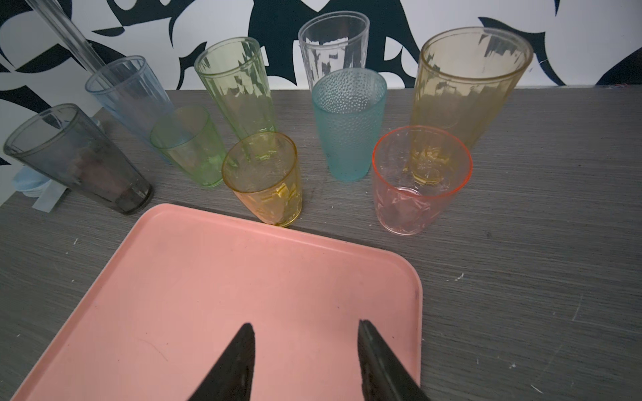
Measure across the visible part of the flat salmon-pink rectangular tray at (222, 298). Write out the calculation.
Physical size ≈ 39.7 cm
Edges: (79, 302), (422, 302)
Size in the image = 422 − 79 = 343 px
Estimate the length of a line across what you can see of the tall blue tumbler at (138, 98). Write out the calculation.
Physical size ≈ 7.8 cm
Edges: (118, 120), (158, 79)
Size in the image = √((158 − 118)² + (120 − 79)²) = 57 px
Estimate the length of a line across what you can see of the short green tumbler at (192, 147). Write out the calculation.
Physical size ≈ 7.0 cm
Edges: (177, 165), (213, 124)
Size in the image = √((213 − 177)² + (165 − 124)²) = 55 px
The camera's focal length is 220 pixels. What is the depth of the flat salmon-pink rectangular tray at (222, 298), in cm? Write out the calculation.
Depth = focal length × physical size ÷ size in the image = 220 × 39.7 ÷ 343 = 25.5 cm
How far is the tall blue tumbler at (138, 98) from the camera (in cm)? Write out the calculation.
Depth = focal length × physical size ÷ size in the image = 220 × 7.8 ÷ 57 = 30.1 cm
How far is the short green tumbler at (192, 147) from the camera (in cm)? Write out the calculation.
Depth = focal length × physical size ÷ size in the image = 220 × 7.0 ÷ 55 = 28.0 cm
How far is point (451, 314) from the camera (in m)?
0.214
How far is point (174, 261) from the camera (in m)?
0.295
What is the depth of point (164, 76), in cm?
57.5
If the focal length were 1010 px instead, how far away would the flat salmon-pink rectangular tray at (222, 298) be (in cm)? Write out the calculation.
Depth = focal length × physical size ÷ size in the image = 1010 × 39.7 ÷ 343 = 116.9 cm
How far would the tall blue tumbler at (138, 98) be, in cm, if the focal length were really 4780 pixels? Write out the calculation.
Depth = focal length × physical size ÷ size in the image = 4780 × 7.8 ÷ 57 = 654.1 cm
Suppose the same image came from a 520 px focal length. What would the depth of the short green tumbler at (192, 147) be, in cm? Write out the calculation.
Depth = focal length × physical size ÷ size in the image = 520 × 7.0 ÷ 55 = 66.2 cm
